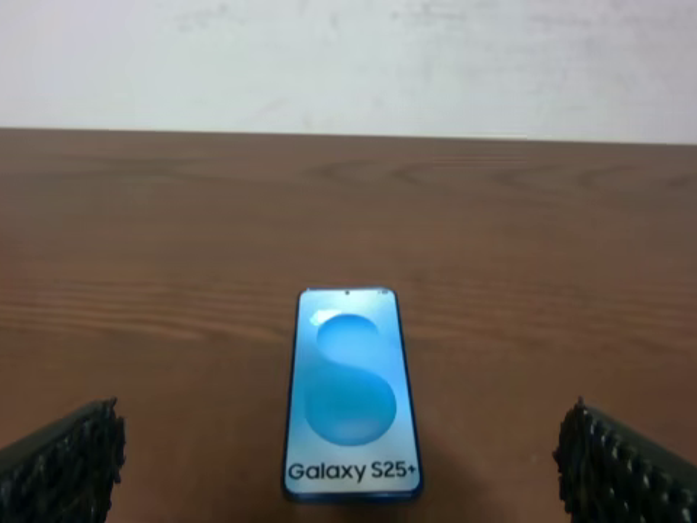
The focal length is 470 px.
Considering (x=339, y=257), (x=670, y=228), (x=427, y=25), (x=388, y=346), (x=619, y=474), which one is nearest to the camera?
(x=619, y=474)

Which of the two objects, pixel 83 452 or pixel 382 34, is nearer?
pixel 83 452

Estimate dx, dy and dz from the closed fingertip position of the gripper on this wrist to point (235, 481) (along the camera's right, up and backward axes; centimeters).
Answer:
(-5.9, -8.5, -15.7)

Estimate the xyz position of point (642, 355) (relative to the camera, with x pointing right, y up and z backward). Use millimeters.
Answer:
(205, -65, -327)

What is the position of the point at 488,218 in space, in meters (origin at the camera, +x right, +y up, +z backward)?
(0.134, 0.041, -0.454)

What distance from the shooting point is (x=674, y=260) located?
0.410m

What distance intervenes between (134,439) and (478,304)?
0.252 meters

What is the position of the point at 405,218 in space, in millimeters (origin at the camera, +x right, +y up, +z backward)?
(54, 41, -451)

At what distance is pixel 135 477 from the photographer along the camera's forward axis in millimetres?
254

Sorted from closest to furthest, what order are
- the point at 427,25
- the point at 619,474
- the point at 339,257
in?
the point at 619,474
the point at 339,257
the point at 427,25

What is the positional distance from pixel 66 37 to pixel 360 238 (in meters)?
0.413

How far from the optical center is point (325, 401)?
0.931 feet

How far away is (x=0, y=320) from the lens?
341mm

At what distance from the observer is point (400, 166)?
0.532 meters

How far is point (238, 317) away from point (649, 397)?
0.922 ft

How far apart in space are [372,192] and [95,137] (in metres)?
0.362

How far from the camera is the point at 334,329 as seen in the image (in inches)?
12.92

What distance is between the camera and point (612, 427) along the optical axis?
80 millimetres

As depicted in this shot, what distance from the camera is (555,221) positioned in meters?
0.455

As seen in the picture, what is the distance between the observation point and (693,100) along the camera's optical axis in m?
0.565

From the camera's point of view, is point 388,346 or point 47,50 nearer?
point 388,346

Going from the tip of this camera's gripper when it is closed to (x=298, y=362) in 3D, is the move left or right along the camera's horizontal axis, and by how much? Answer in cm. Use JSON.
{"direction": "left", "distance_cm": 3.1}

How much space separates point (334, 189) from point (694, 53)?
441 mm

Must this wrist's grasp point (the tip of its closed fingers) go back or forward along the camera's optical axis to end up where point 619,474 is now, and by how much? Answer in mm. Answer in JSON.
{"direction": "back", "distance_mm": 20}

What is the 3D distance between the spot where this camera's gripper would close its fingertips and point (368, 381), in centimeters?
20.5

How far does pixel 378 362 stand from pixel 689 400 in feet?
0.654

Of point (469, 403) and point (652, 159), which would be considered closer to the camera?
point (469, 403)
